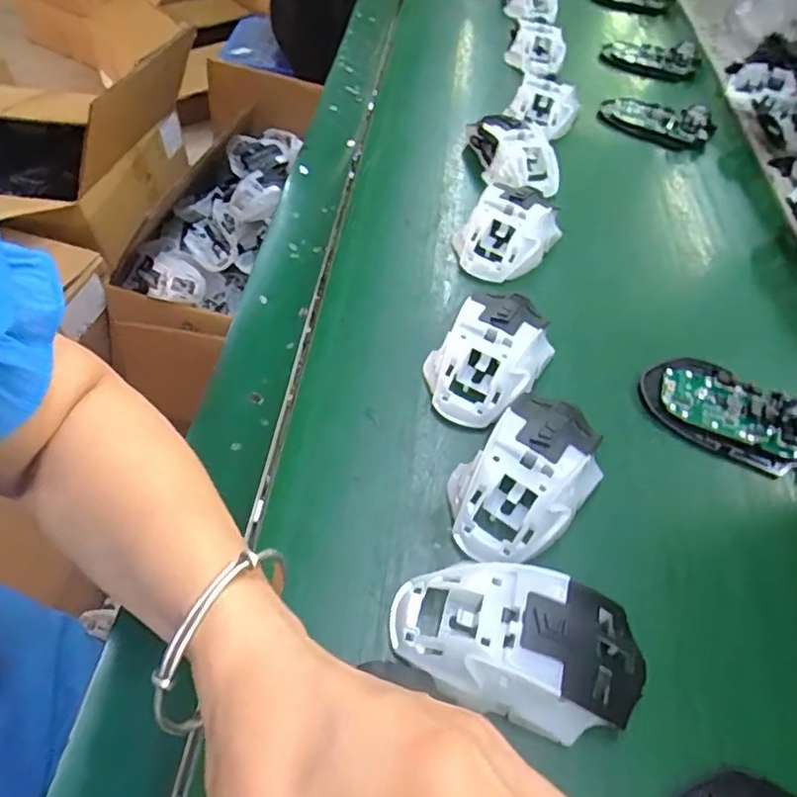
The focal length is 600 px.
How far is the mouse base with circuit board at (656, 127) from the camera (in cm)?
63.8
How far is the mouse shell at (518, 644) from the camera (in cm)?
27.7
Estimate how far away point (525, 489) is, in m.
0.318
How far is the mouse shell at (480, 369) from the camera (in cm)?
38.8
